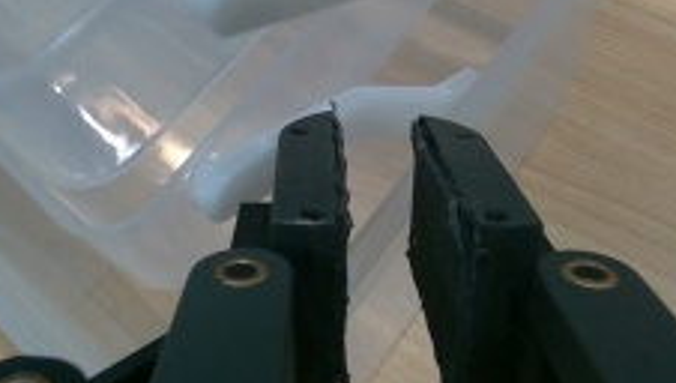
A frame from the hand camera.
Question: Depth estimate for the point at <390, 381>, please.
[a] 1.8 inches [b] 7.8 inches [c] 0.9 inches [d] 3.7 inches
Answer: [b]

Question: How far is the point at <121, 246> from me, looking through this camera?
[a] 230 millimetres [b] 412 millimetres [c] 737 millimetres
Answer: [a]

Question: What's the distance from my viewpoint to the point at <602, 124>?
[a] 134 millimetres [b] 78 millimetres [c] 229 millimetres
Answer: [c]

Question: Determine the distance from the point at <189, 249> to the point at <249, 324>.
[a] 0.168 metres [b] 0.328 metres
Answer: [a]

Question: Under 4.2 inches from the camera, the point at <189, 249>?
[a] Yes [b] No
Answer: [b]

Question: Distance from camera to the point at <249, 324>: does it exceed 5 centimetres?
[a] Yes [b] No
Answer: [a]

